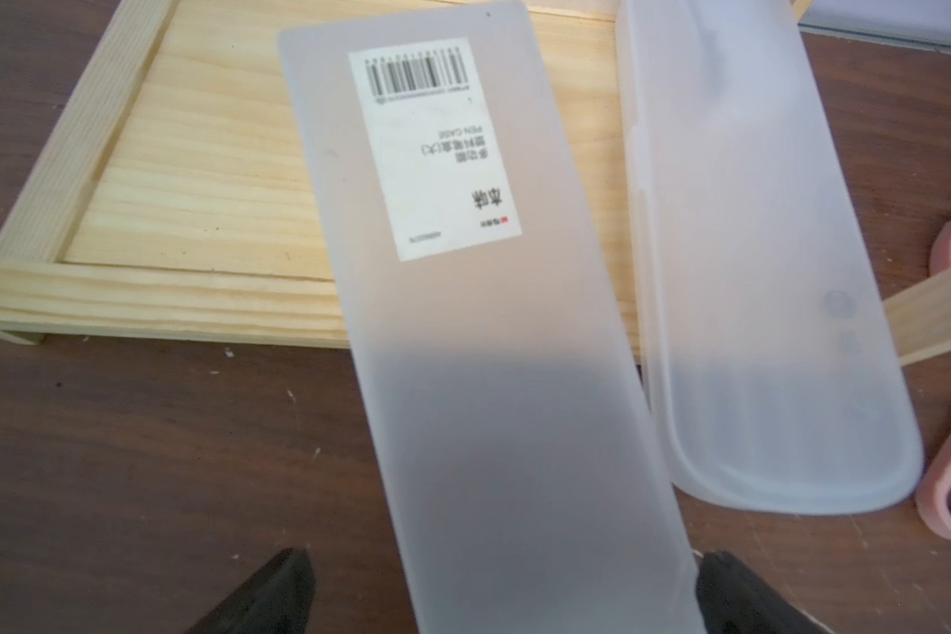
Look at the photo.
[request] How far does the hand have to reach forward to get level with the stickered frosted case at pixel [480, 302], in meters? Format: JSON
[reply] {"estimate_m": 0.034}
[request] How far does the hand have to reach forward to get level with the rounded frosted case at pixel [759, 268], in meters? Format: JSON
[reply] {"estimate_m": 0.061}
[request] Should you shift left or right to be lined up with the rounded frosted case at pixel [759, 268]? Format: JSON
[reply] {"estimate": "right"}
